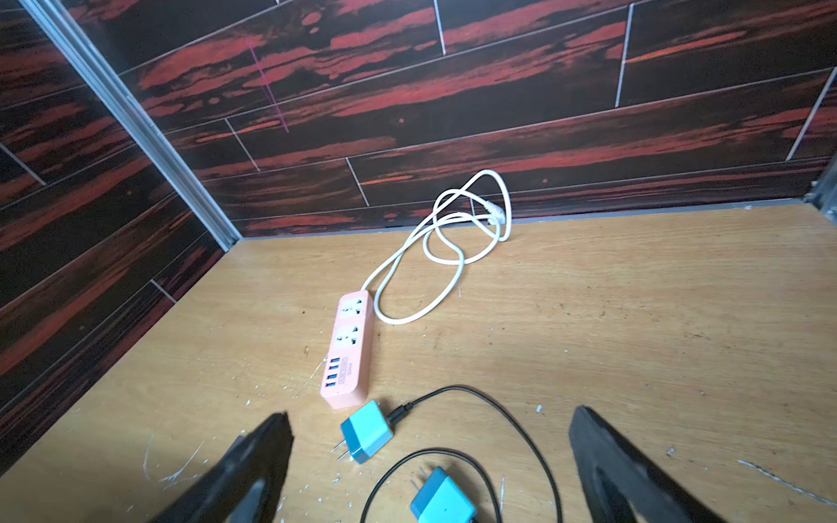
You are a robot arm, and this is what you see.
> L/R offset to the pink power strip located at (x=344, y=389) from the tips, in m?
0.097 m to the left
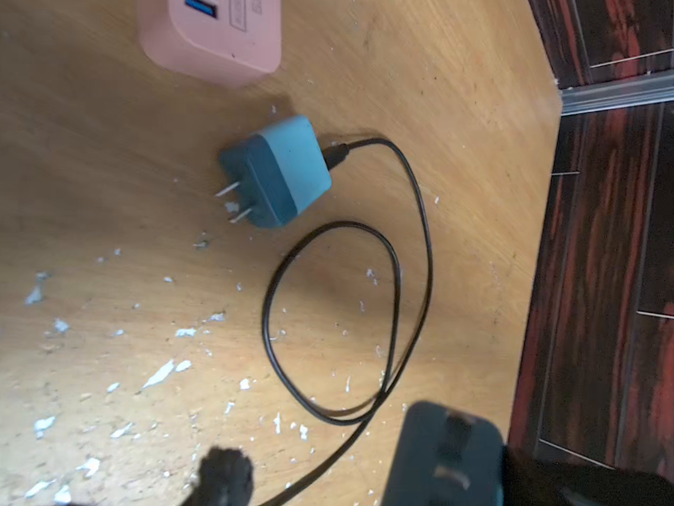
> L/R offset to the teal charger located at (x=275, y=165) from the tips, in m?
0.043 m to the left
